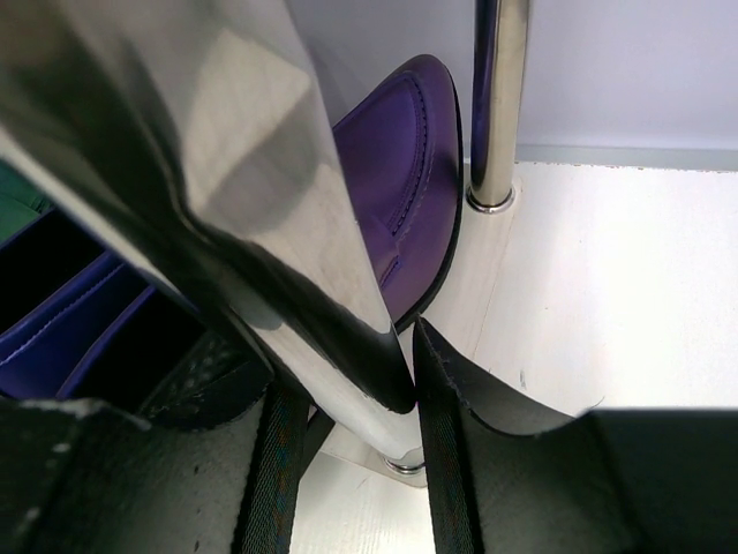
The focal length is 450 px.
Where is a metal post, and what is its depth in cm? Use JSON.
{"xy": [492, 110], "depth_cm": 21.9}
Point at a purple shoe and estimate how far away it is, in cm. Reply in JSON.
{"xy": [398, 143], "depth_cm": 24.4}
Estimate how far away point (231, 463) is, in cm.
6.1
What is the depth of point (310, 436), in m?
0.212
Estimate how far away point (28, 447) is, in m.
0.032
